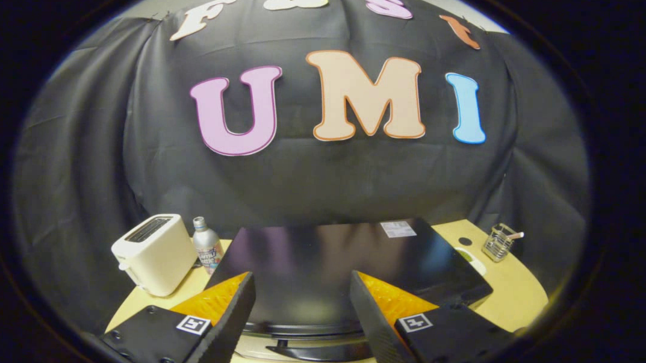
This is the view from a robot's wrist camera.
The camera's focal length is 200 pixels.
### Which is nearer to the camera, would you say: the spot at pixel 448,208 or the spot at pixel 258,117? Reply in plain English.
The spot at pixel 258,117 is in front.

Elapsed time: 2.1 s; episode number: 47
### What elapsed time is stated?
2.1 s

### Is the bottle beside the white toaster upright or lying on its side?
Upright

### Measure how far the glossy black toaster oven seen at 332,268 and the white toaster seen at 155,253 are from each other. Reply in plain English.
The distance is about 36.6 cm.

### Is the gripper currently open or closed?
Open

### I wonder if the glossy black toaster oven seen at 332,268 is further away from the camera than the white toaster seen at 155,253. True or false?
False

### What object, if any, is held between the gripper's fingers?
Nothing

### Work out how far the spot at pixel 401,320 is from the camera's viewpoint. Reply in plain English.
6.2 cm from the camera.

